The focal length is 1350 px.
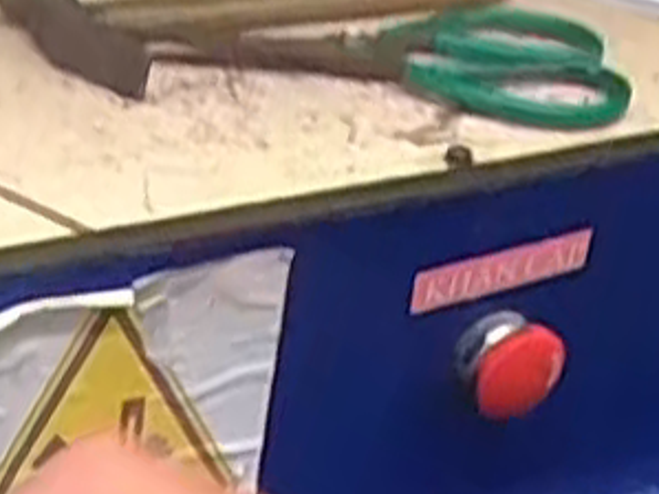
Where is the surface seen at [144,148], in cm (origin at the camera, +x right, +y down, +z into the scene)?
(-6.8, -3.6, 49.0)

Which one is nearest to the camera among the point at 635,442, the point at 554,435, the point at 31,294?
the point at 31,294

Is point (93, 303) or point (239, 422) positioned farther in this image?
point (239, 422)

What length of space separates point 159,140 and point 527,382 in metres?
0.163

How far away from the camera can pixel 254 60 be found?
52.4 centimetres

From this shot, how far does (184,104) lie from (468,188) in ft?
0.440

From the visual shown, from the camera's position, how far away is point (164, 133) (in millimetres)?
501

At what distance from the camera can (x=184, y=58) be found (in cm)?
52.7

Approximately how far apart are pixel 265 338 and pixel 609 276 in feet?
0.507

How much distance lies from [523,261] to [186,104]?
140 mm

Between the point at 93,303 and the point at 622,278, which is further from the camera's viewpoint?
the point at 622,278

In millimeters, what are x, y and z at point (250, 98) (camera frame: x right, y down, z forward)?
(-31, -57, 519)

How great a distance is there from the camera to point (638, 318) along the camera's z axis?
1.898 feet

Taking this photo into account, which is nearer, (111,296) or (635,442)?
(111,296)

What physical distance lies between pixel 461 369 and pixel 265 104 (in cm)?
12.5

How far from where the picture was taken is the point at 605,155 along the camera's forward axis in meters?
0.469

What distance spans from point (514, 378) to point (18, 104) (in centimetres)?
21.3

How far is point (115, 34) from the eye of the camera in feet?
1.709

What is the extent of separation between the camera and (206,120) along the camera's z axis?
51.0 centimetres

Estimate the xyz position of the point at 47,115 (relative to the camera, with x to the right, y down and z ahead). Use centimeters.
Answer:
(-10.7, -5.0, 50.5)

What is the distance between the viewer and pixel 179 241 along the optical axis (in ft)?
1.340

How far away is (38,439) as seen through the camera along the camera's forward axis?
441 mm

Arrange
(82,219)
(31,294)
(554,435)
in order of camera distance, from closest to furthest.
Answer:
1. (31,294)
2. (82,219)
3. (554,435)
